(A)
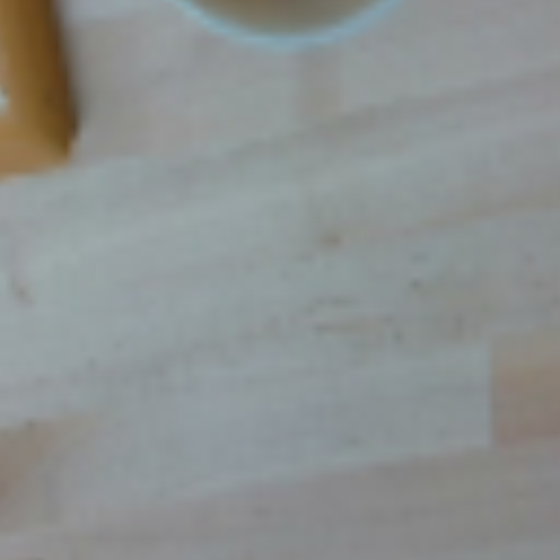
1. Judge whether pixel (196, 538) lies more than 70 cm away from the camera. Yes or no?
no
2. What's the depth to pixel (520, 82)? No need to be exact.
35 cm
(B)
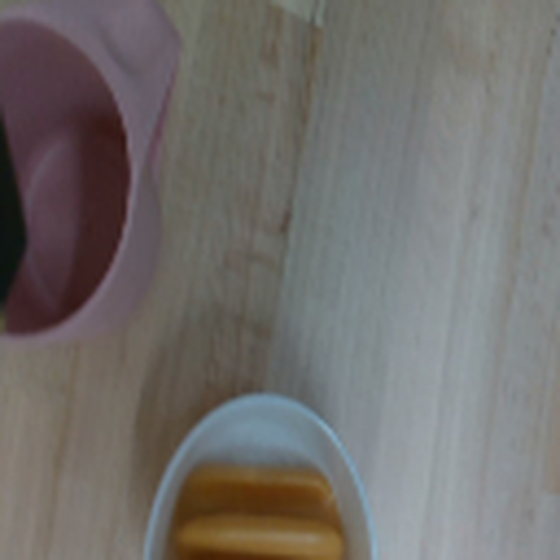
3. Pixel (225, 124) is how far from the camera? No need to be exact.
31 cm
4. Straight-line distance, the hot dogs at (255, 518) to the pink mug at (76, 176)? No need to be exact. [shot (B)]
17 cm
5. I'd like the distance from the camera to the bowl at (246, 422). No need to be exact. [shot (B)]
29 cm
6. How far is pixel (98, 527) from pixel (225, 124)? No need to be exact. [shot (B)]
18 cm
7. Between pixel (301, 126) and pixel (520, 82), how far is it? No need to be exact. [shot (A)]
7 cm
